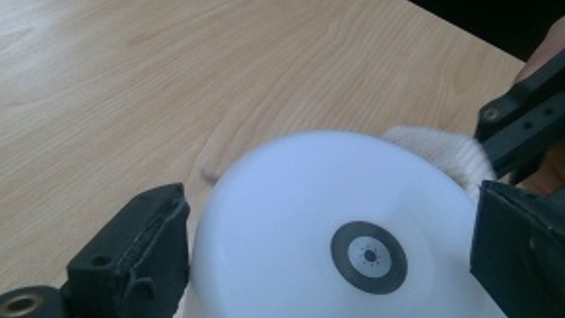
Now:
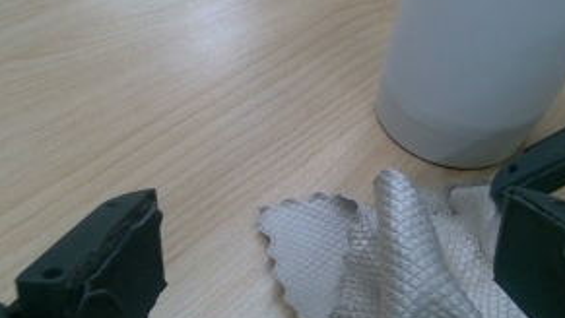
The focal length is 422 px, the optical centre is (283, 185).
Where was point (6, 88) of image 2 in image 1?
out of view
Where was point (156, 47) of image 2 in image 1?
out of view
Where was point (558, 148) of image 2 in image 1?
moved
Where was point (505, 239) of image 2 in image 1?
on the gripper
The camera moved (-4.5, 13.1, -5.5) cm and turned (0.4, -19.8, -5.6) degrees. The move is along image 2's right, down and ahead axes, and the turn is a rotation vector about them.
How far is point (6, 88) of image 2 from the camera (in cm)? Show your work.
Match in image 1: out of view, so can't triangulate
Estimated depth ≈ 24.1 cm
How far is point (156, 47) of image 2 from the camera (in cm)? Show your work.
Match in image 1: out of view, so can't triangulate
Estimated depth ≈ 26.5 cm
